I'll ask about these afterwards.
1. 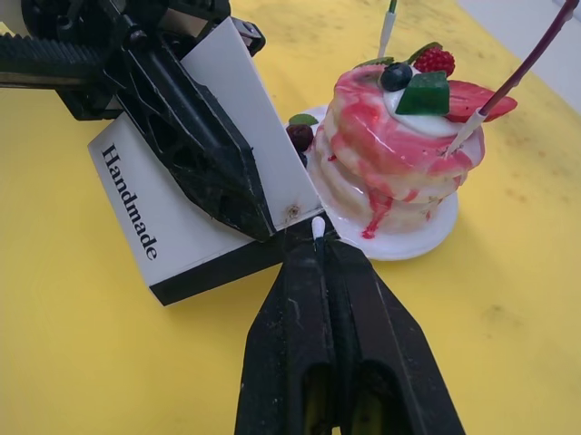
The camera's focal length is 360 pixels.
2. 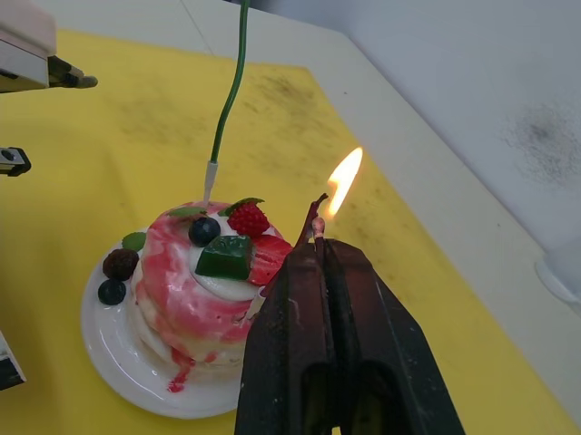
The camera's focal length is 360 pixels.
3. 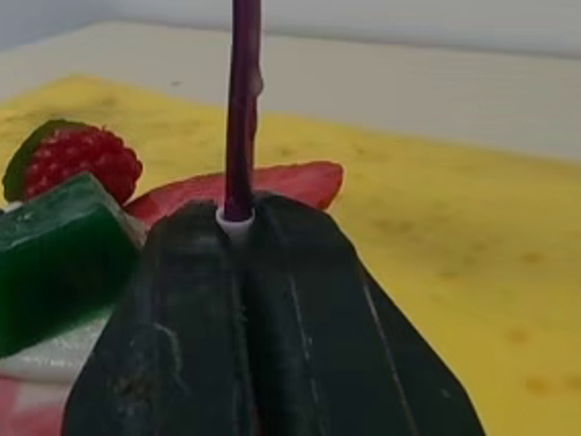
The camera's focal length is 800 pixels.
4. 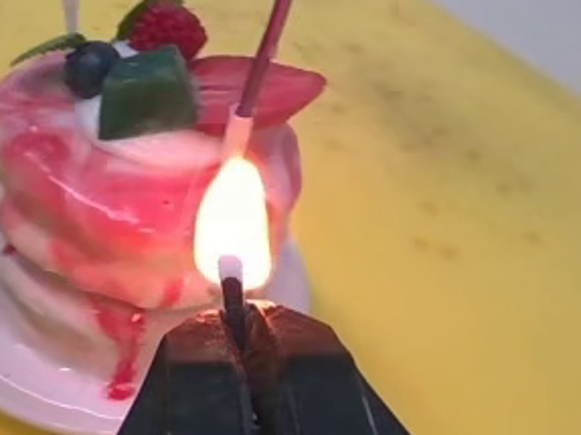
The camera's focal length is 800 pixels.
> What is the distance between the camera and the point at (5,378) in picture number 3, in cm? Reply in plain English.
The depth is 11.1 cm.
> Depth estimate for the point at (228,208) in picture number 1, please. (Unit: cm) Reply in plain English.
Approximately 10.7 cm.
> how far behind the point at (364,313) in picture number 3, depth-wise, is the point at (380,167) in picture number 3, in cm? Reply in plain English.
Looks like 33.0 cm.
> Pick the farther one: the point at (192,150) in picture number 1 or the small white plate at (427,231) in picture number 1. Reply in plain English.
The small white plate at (427,231) in picture number 1, it's more distant.
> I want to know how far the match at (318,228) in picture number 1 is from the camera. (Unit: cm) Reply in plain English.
10.2 cm or so.
